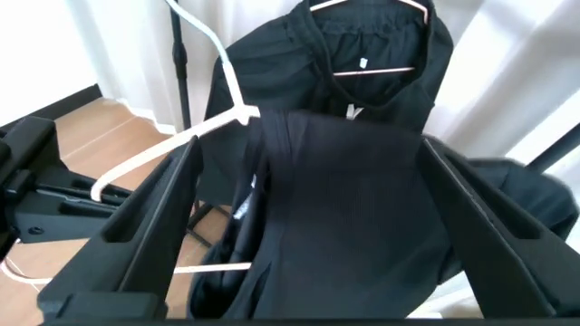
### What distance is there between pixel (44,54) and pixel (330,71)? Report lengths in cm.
About 147.4 cm apart.

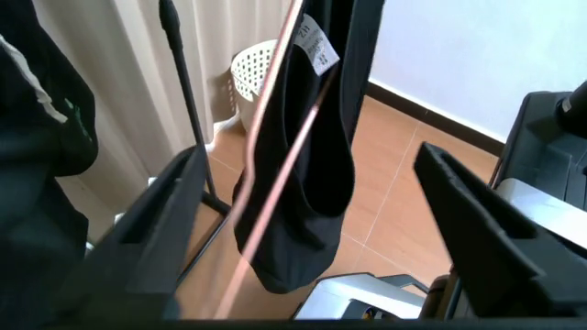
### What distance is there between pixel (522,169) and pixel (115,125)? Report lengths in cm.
About 99.7 cm apart.

